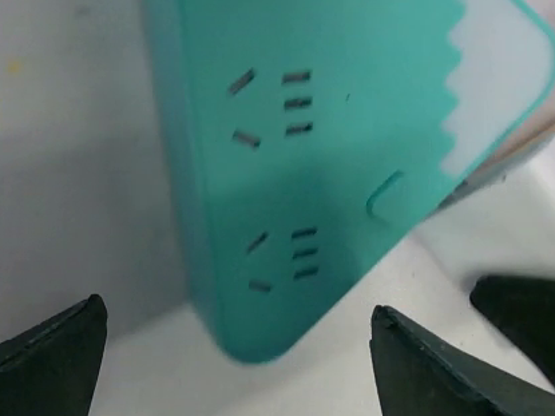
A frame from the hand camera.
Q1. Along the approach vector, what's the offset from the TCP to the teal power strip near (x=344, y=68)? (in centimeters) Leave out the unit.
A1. 3.7

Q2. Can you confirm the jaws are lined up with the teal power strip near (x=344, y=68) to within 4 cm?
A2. no

